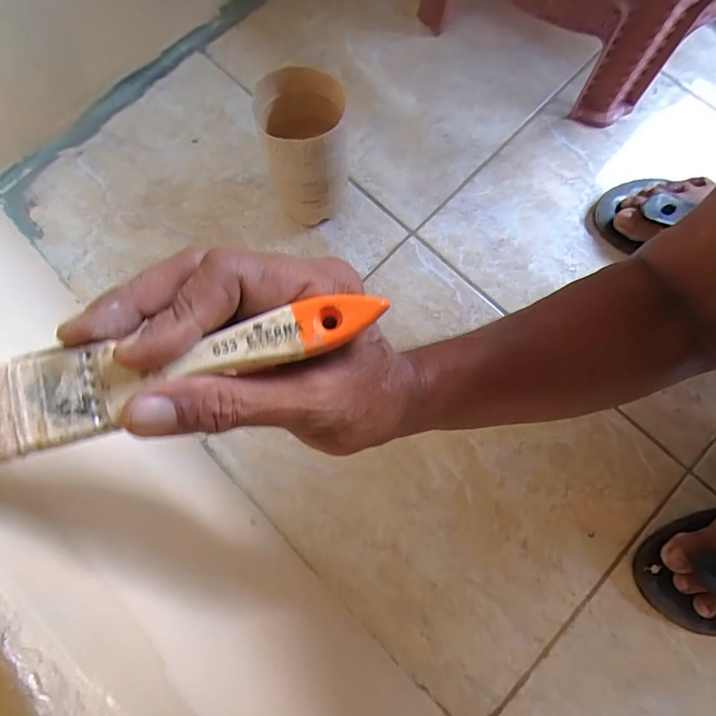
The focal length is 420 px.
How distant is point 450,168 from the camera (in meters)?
0.53

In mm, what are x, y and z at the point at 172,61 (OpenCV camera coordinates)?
(-243, -388, 556)

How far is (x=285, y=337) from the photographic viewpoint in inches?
6.26

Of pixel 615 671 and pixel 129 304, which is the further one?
pixel 615 671

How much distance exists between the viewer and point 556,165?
1.729ft

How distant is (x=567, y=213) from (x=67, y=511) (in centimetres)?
56.1

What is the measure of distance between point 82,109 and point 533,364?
0.61 m

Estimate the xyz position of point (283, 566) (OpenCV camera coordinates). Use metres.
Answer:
(-0.067, 0.188, 0.383)

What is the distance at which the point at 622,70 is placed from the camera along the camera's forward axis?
470 millimetres

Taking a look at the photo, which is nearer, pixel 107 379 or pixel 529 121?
pixel 107 379

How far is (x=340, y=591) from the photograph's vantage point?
42.9 centimetres

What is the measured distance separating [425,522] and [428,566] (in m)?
0.04

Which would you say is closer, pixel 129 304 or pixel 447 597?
pixel 129 304

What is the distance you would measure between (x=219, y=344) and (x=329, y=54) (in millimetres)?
577

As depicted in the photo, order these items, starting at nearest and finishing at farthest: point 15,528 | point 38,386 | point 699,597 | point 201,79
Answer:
point 38,386
point 15,528
point 699,597
point 201,79

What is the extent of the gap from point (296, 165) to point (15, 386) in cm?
31.7

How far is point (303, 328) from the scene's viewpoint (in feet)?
0.52

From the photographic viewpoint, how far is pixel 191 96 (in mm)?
534

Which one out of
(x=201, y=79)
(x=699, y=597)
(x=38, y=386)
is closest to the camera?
(x=38, y=386)

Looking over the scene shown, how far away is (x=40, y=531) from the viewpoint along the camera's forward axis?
0.19 m

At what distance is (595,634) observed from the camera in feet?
1.38

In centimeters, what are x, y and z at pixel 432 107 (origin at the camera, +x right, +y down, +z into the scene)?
(9.6, -32.2, 54.6)

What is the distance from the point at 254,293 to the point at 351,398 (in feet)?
0.19
